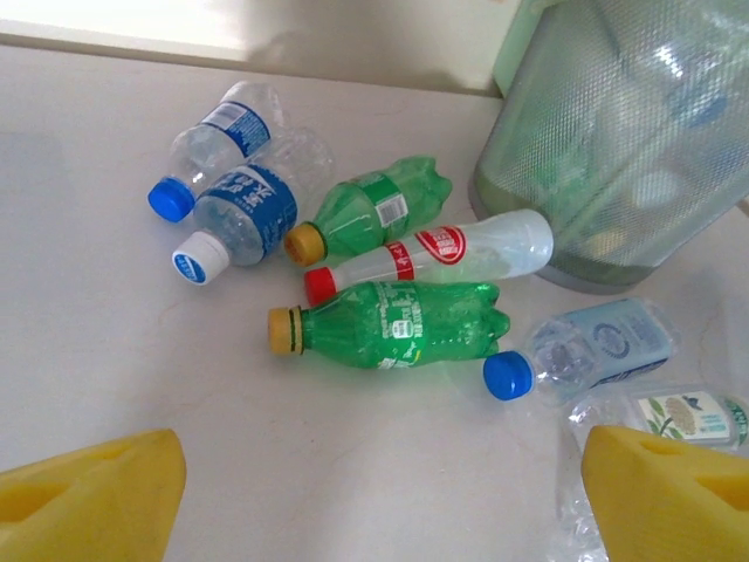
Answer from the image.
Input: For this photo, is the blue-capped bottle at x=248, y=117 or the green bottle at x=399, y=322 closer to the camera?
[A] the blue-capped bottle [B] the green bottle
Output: B
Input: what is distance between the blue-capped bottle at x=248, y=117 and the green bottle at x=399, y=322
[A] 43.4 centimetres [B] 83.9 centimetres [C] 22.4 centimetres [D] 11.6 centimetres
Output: C
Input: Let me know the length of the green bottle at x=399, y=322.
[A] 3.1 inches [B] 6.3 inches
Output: B
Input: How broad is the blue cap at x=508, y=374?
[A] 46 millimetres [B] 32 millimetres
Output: B
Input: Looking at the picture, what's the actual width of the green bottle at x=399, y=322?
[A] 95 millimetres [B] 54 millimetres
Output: B
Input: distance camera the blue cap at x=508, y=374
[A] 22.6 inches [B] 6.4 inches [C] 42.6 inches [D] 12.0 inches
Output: D
